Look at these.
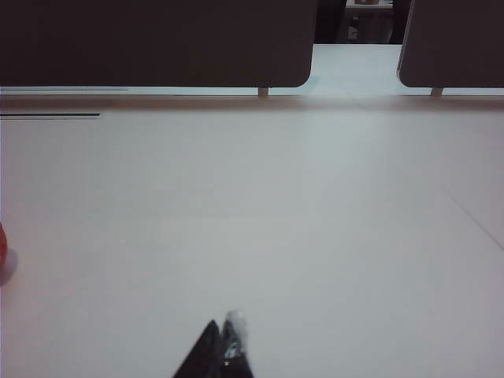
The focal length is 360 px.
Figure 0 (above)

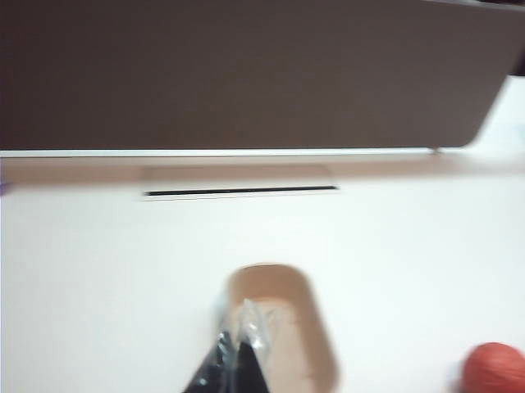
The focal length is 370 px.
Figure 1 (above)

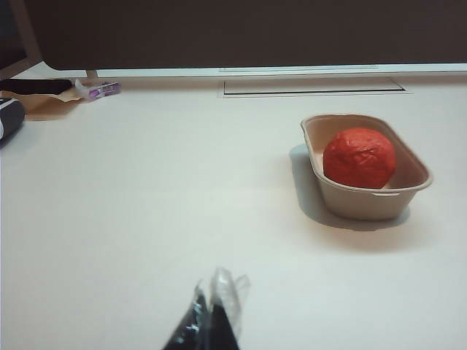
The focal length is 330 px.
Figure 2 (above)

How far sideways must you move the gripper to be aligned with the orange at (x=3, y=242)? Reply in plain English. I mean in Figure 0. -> Taken left-right from the claw, the orange at (x=3, y=242) is located 22 cm to the left.
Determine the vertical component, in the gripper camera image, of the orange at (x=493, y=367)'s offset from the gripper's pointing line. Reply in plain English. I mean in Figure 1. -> In the tool frame, the up-or-down offset from the tool line to the orange at (x=493, y=367) is 28 cm down.
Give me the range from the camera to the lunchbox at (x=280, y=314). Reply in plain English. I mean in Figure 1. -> Along the camera's viewing axis, the lunchbox at (x=280, y=314) is 50 cm out.
